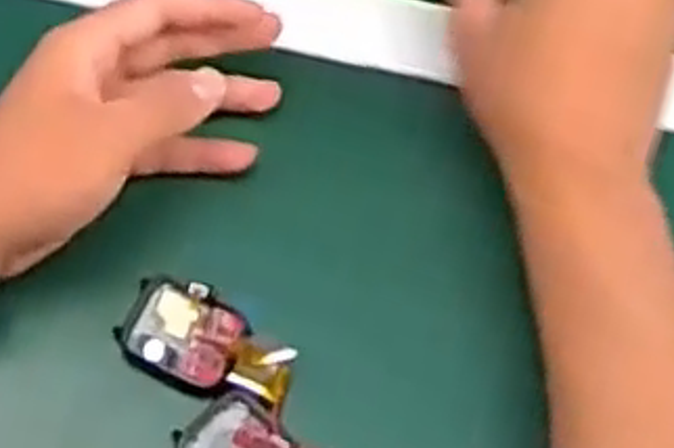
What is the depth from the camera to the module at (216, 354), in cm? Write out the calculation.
Edge pixels: (132, 304), (288, 390)
Physical span across the line of sight ≈ 6.9 cm
Apparent span = √((288 − 132)² + (390 − 304)²) = 178 px
Focal length ≈ 1280 px
Distance = focal length × physical span / apparent span = 1280 × 6.9 / 178 = 49.6 cm
